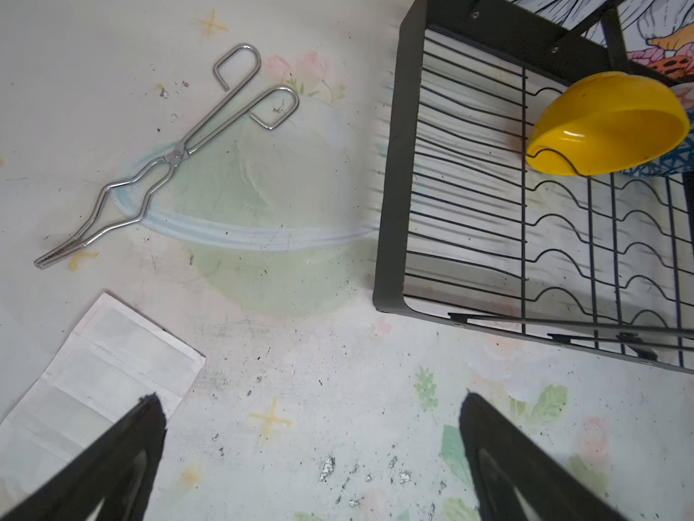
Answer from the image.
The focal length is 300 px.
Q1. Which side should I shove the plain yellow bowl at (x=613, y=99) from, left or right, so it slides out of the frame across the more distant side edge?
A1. Right.

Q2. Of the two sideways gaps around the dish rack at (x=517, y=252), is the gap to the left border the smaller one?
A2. No.

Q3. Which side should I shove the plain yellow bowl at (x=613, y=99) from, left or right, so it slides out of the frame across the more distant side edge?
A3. Right.

